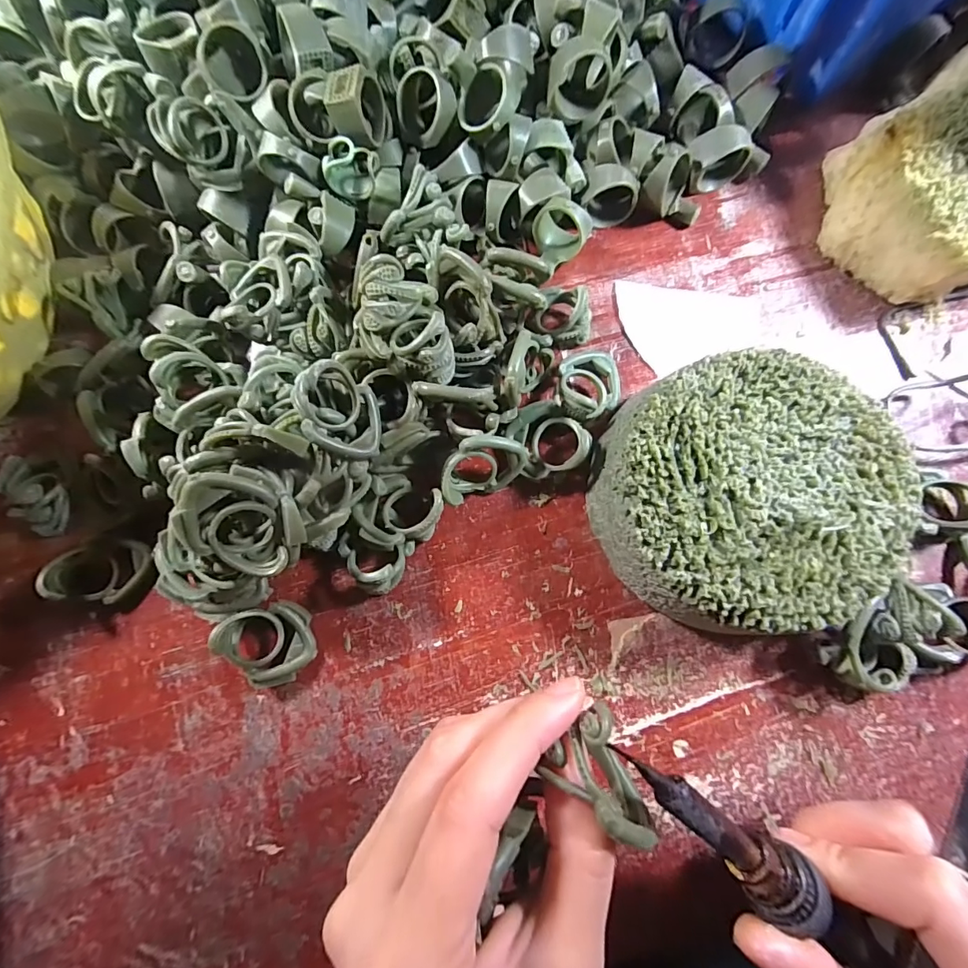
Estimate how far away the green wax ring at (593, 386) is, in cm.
20.2
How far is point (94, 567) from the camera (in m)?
0.185
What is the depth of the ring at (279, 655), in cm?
18.9
